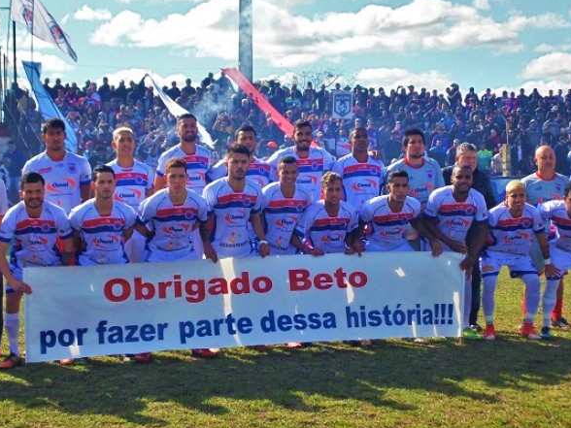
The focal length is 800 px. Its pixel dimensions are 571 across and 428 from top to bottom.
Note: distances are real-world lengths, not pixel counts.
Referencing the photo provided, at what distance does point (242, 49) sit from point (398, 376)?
1583cm

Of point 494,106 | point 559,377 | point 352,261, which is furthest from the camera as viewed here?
point 494,106

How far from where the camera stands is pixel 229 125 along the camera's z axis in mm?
24170

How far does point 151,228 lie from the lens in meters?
8.46

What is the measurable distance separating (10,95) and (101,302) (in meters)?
15.8

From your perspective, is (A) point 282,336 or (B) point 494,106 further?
(B) point 494,106

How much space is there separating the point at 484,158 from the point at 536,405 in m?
19.8

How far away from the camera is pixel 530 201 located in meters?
9.94

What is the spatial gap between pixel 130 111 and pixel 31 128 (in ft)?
11.2

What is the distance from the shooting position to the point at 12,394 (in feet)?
22.4

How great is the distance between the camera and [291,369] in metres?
7.66

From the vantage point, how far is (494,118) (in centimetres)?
2686

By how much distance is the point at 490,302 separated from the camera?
9.10 metres

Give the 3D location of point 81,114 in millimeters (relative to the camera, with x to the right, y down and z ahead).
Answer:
(-6199, -3032, 24233)

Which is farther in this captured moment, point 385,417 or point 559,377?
point 559,377

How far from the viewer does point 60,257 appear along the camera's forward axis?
816cm

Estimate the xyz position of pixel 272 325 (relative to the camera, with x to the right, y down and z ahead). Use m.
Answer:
(-0.14, 1.19, 8.50)

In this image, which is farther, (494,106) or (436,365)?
(494,106)

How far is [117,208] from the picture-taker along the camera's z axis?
8.14 m

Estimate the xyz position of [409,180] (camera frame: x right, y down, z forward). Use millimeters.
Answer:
(1528, -419, 9868)

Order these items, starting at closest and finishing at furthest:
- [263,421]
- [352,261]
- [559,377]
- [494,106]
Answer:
[263,421], [559,377], [352,261], [494,106]

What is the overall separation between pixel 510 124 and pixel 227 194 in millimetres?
19145

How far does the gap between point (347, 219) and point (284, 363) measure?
187cm
